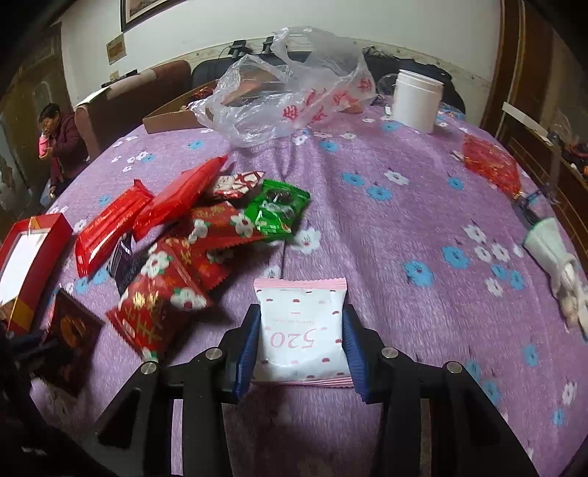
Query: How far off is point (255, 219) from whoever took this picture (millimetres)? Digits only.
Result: 155
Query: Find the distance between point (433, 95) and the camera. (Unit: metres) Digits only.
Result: 0.251
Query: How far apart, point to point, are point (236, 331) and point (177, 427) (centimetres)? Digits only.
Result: 7.1
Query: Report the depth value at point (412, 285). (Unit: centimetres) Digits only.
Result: 13.8
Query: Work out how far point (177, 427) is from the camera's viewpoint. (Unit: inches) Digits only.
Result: 3.2
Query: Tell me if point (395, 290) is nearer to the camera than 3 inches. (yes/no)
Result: no
